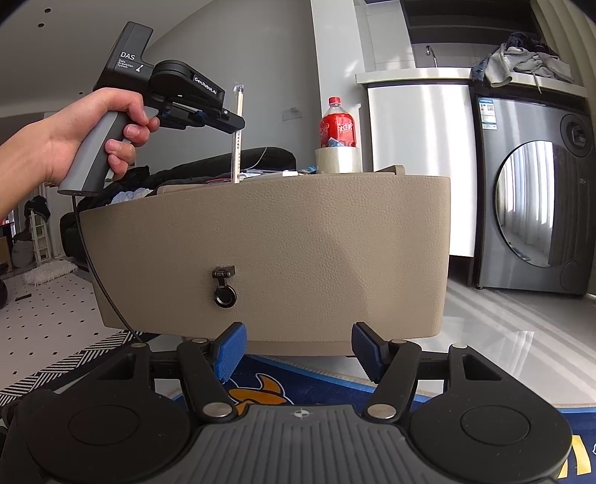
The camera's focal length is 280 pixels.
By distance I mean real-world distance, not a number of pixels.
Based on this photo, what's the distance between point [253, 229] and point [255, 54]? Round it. 235 cm
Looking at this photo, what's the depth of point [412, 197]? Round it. 22 cm
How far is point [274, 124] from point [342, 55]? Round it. 91 cm
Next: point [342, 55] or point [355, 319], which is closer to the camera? point [355, 319]
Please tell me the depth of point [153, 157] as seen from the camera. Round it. 274 cm
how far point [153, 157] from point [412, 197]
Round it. 331 cm
